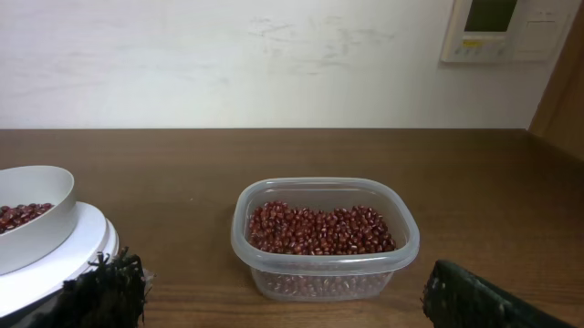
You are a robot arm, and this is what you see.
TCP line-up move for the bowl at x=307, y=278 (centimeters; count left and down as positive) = [-1, 12]
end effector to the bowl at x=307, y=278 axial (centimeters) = 11
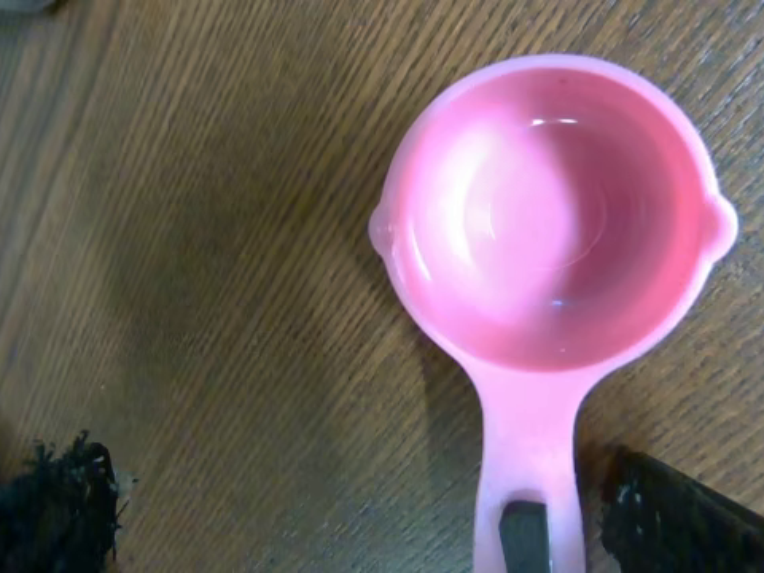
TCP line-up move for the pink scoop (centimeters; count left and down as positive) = [-3, -4]
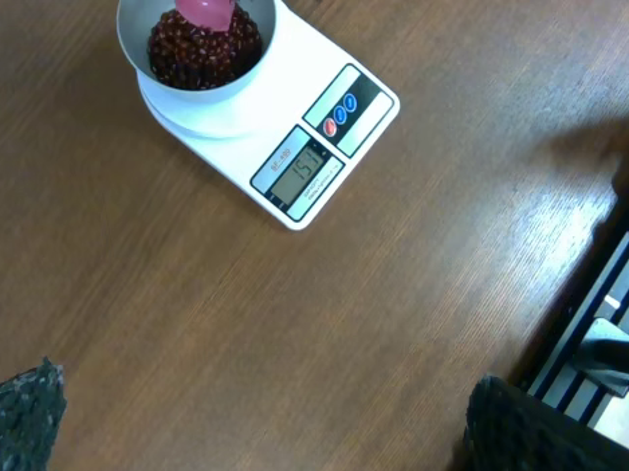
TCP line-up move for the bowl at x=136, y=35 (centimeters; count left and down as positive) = [11, -7]
